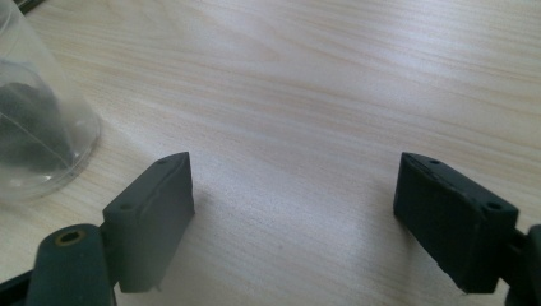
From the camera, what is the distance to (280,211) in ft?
0.37

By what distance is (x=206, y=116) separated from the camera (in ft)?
0.44

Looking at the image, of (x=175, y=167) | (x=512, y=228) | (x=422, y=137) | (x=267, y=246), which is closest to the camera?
(x=512, y=228)

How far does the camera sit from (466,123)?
13.0 centimetres

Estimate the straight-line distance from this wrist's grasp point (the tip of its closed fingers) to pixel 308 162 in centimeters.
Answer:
1.3

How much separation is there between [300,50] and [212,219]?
0.10m

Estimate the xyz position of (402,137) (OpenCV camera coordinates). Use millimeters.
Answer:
(61, -7, 127)

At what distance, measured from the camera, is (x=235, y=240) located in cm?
10.7

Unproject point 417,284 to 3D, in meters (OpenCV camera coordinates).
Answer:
(0.053, 0.048, 0.099)

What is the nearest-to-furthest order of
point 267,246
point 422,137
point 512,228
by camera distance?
point 512,228, point 267,246, point 422,137

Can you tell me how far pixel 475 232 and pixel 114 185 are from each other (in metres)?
0.13

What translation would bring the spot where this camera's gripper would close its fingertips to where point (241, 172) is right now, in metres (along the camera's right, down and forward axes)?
(-0.021, 0.002, 0.008)

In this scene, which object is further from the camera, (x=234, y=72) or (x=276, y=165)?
(x=234, y=72)

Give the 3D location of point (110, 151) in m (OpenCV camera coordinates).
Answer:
(-0.073, -0.001, 0.127)

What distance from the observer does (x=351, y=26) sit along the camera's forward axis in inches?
6.33

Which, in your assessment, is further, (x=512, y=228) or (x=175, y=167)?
(x=175, y=167)

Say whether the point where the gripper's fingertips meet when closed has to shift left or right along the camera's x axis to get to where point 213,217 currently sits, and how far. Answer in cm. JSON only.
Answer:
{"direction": "left", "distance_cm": 3.2}

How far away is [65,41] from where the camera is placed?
15.9 cm

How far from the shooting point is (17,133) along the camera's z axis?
0.333 feet

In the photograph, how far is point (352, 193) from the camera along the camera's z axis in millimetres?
115

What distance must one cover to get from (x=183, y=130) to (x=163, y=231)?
0.07 metres

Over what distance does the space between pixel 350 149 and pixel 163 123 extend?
88 millimetres

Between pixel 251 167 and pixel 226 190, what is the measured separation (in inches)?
0.58

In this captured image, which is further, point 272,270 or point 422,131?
point 422,131

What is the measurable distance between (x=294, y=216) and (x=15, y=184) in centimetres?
11.4

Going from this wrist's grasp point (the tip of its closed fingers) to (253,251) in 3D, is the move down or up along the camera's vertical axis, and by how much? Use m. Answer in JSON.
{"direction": "down", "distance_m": 0.031}

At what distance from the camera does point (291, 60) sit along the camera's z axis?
15.0 cm
